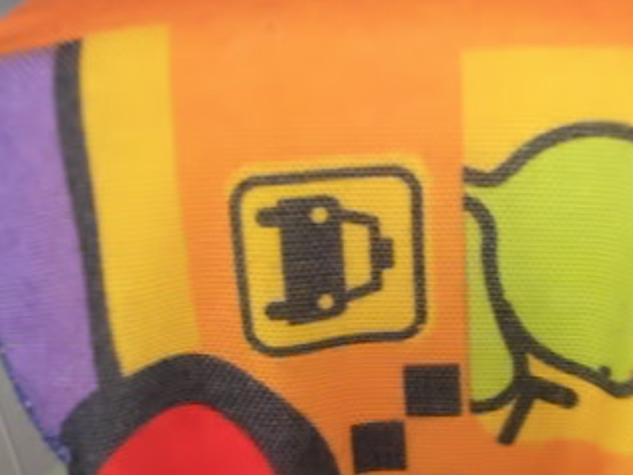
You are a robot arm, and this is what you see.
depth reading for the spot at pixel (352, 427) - 7.3 cm
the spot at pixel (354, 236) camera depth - 6.6 cm
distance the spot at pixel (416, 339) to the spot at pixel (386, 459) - 1.0 cm
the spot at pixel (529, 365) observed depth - 7.0 cm
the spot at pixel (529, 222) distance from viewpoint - 6.6 cm
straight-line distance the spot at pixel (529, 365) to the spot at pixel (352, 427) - 1.3 cm
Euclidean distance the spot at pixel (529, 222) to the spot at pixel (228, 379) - 2.3 cm
